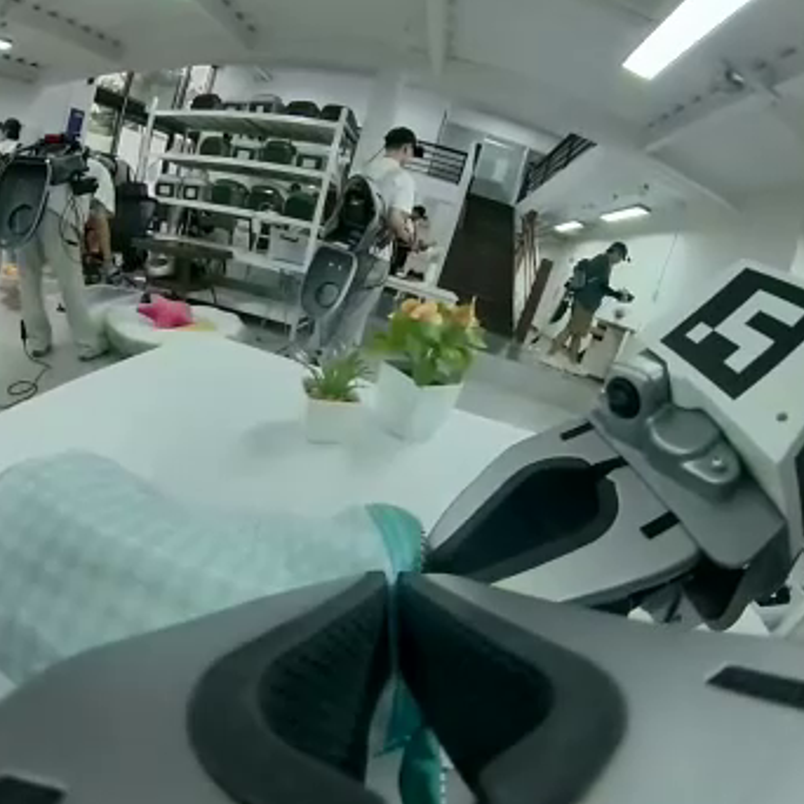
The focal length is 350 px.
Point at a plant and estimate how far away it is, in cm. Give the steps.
Pixel: (433, 342)
Edge pixels: (398, 309), (468, 361)
Size in pixels = sqrt((468 - 398)**2 + (361 - 309)**2) = 87 px
Real size ~ 8.7 cm
Depth = focal length * real size / size in pixels = 350 * 8.7 / 87 = 35.0 cm
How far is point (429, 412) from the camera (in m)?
0.361
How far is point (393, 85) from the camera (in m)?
2.467
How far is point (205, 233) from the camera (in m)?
3.323
